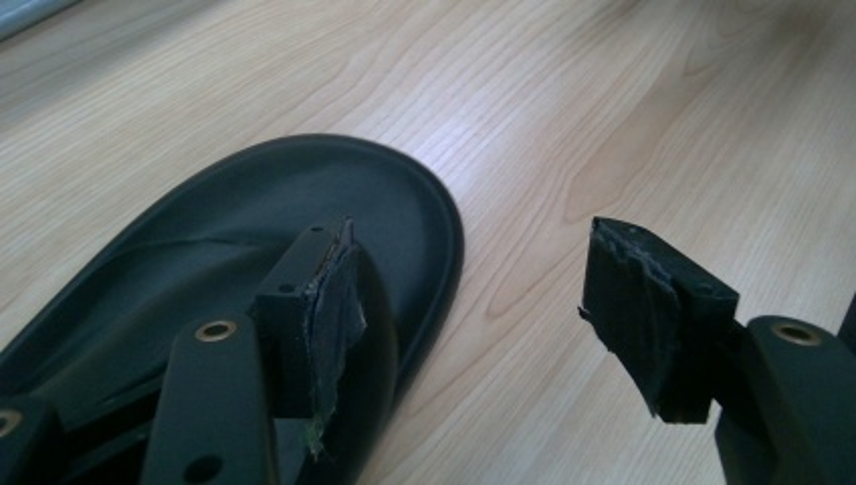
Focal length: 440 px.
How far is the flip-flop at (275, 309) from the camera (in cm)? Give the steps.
Actual size ≈ 14.0 cm
Edge pixels: (45, 309), (449, 309)
Size in the image = 449 − 45 = 404 px
Distance from the camera = focal length × actual size ÷ size in the image = 440 × 14.0 ÷ 404 = 15.2 cm
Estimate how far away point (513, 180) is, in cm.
20.2
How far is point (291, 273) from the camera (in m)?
0.08
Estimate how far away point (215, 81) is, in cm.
19.7
